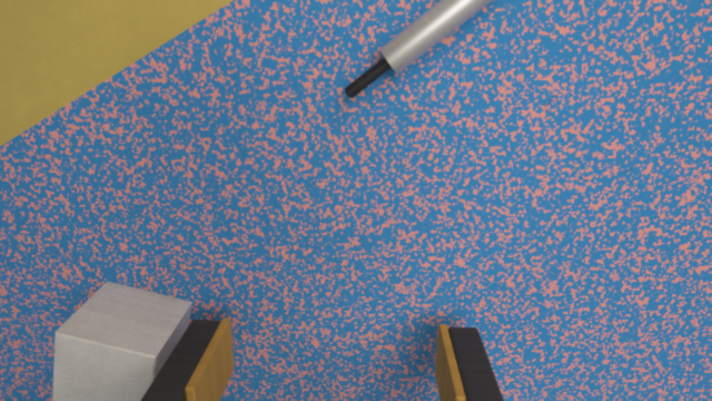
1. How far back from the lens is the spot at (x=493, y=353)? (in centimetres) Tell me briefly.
The spot at (x=493, y=353) lies at roughly 16.5 cm from the camera.
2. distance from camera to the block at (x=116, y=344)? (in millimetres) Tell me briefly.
The distance from the camera to the block at (x=116, y=344) is 136 mm.
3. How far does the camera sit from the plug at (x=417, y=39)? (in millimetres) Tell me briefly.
Along the camera's viewing axis, the plug at (x=417, y=39) is 123 mm out.
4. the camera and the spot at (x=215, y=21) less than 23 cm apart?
Yes
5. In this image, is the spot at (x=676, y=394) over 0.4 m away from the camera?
No
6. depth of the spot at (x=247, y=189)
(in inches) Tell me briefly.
From the viewpoint of this photo, the spot at (x=247, y=189) is 5.8 in away.
